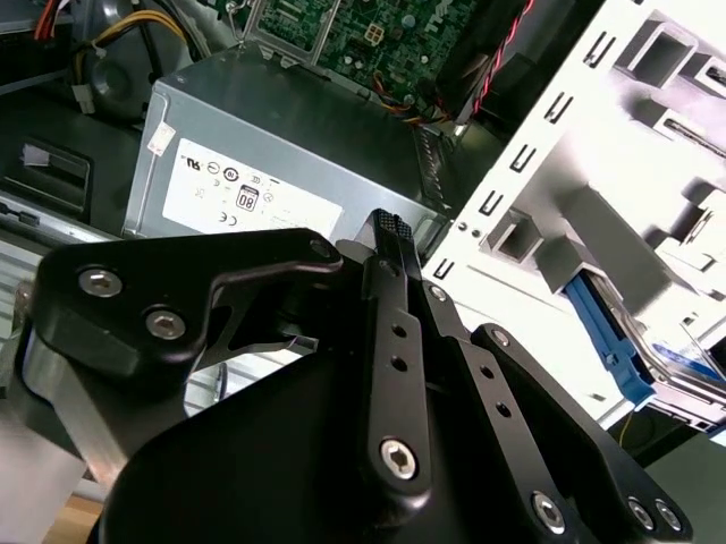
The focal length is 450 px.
Prompt: depth from camera for the spot at (429, 405)
Response: 8.9 cm.

Prompt: Could you estimate how far the flat silver-grey disk @ (675, 360) is from the camera?
Response: 29.7 cm.

Prompt: How far into the scene is the pale grey plastic holder @ (617, 243), counting from the camera?
Response: 30.1 cm.

Prompt: The spot at (140, 277) vs the spot at (653, 95), which is nearer the lens?
Response: The spot at (140, 277).

Prompt: Give the depth of the spot at (573, 154) relative to the camera.
Response: 34.6 cm.

Prompt: How far back from the lens is the spot at (492, 88)?
Response: 18.3 cm.

Prompt: Which is the closer of the two, the spot at (511, 430) or the spot at (621, 311)?
Response: The spot at (511, 430).

